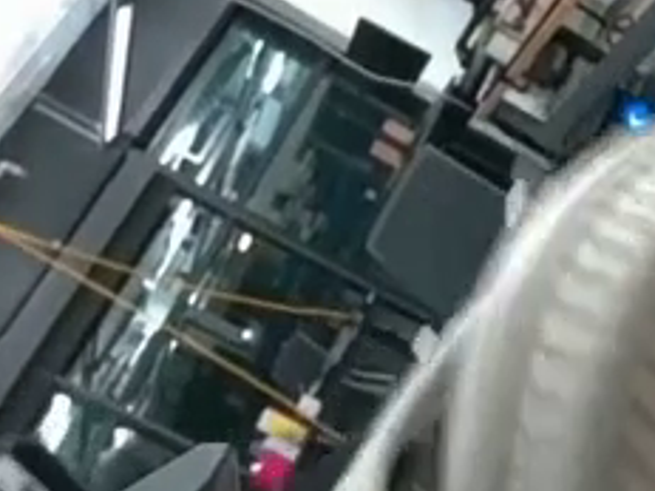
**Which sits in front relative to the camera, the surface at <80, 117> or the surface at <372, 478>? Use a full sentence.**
Of the surface at <80, 117> and the surface at <372, 478>, the lower depth value goes to the surface at <372, 478>.

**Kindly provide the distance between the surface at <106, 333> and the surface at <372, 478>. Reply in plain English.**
Straight-line distance, the surface at <106, 333> to the surface at <372, 478>: 4.79 m.

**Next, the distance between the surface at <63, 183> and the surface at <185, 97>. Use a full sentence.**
The segment joining the surface at <63, 183> and the surface at <185, 97> has a length of 0.76 m.

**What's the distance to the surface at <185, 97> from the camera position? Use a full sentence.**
From where the picture was taken, the surface at <185, 97> is about 5.04 m away.

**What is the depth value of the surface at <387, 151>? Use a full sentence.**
The surface at <387, 151> lies at roughly 4.65 m from the camera.

